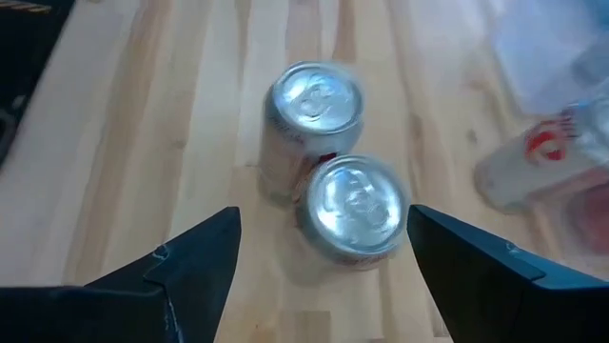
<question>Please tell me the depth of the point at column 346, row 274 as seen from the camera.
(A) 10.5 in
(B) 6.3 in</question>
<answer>A</answer>
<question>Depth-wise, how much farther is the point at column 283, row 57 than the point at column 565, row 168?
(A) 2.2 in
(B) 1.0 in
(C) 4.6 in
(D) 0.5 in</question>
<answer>C</answer>
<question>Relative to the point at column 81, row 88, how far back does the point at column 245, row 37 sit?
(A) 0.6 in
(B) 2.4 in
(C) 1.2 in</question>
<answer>B</answer>
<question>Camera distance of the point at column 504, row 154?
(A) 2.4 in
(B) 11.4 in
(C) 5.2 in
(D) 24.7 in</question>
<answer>B</answer>
